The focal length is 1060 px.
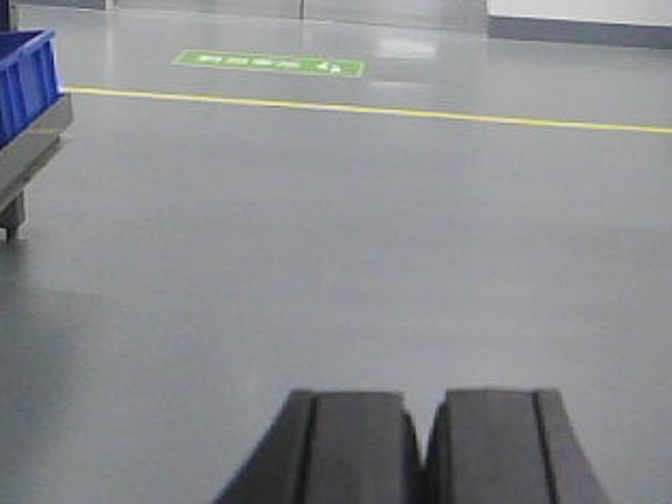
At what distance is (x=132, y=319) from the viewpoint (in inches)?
84.16

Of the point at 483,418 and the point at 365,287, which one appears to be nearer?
the point at 483,418

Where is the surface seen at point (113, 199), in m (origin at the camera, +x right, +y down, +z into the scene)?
(-0.563, -0.136, 2.726)

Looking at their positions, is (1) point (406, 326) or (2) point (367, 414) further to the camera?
(1) point (406, 326)

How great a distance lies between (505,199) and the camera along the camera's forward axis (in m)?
2.852

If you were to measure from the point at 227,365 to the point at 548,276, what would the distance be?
81.4 centimetres

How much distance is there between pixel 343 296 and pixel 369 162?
0.887 metres

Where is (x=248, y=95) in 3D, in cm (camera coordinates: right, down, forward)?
(-30.3, -54.8, 368.8)

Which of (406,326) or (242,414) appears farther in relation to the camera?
(406,326)

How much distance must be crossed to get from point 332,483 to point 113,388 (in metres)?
1.855

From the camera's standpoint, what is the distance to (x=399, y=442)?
0.107 metres

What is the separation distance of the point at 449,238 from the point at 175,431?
1008 mm

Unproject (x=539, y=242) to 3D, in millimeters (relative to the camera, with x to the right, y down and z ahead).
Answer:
(506, -23, 2585)

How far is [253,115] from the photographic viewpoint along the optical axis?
3.465 metres

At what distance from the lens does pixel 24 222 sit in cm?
255.3

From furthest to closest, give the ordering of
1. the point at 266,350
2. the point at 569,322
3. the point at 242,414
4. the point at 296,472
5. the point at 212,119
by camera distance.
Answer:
the point at 212,119
the point at 569,322
the point at 266,350
the point at 242,414
the point at 296,472

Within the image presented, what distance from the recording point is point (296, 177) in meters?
2.924

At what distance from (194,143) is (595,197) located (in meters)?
1.190

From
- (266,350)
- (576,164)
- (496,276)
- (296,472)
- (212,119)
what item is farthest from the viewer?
(212,119)

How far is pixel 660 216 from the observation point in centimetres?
278.0

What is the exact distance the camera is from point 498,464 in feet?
0.331

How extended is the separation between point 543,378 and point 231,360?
22.90 inches

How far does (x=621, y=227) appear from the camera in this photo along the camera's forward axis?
2.702 metres
